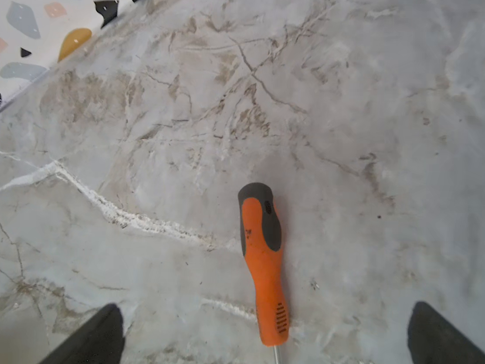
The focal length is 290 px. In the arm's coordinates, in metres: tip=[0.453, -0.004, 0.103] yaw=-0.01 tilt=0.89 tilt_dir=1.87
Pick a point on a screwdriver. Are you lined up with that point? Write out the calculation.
Screwdriver: pixel (262, 249)
Where the gripper would land if lowered straight down: (320, 300)
Gap right in the picture ≈ -0.027 m
Gap up in the picture ≈ 0.026 m
Picture right, in the arm's axes = (cos(yaw), sin(yaw)) = (cos(-0.01), sin(-0.01)) = (1.000, -0.010)
Picture up, in the arm's axes = (-sin(yaw), cos(yaw)) = (0.010, 1.000)
Move = gap right · picture right + gap up · picture up = -0.027 · (1.000, -0.010) + 0.026 · (0.010, 1.000) = (-0.027, 0.026) m
Target = tip + move = (0.453, -0.004) + (-0.027, 0.026) = (0.426, 0.022) m
Distance to move = √((-0.027)² + 0.026²) = 0.037 m
Lined up (within 0.02 m)? 0.037 ≥ 0.02, so no
